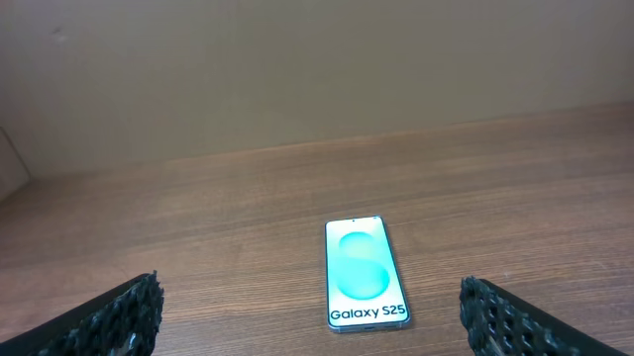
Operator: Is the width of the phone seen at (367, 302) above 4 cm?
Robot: yep
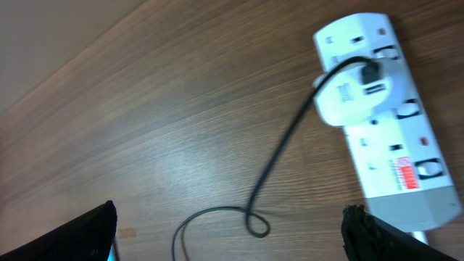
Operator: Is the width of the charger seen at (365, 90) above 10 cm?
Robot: nope
